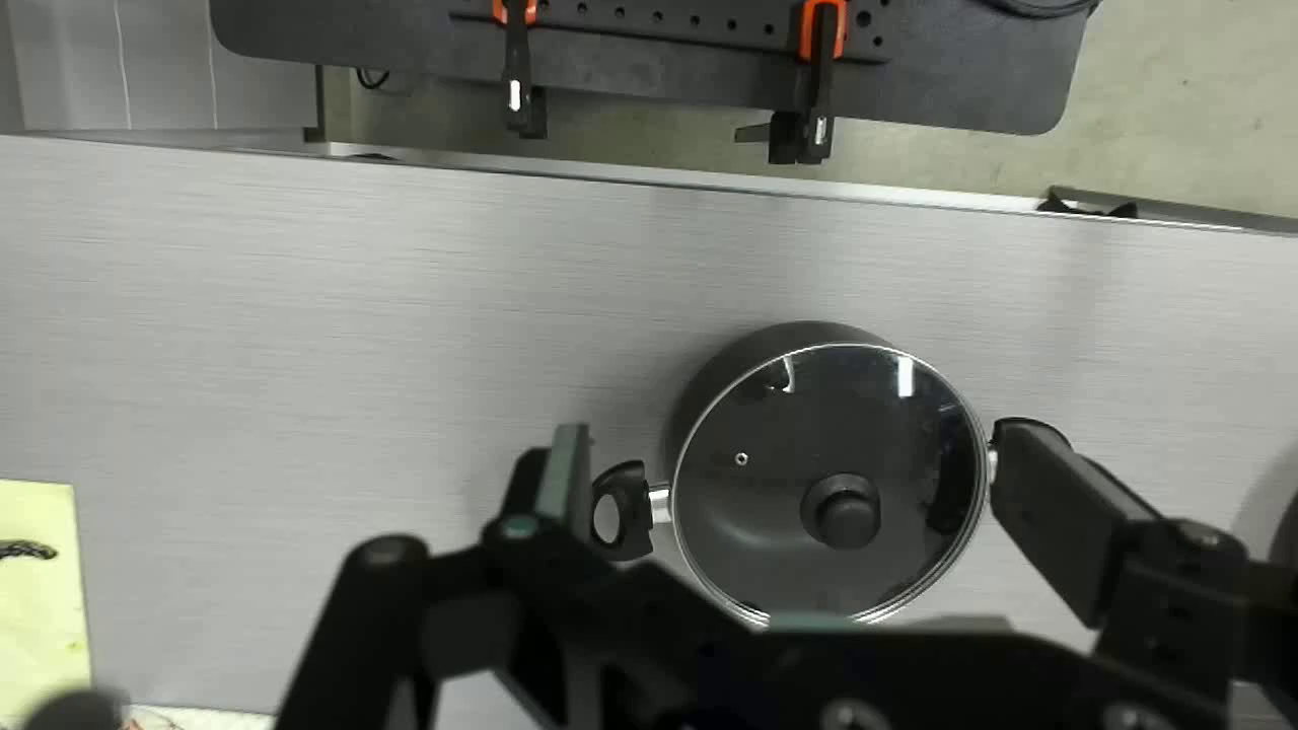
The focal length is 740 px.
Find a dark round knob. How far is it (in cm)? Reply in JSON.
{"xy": [840, 500], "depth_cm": 56.3}
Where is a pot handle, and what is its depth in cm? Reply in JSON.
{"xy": [620, 485], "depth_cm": 57.6}
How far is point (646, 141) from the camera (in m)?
1.48
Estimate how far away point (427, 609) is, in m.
0.10
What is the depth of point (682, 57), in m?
0.58
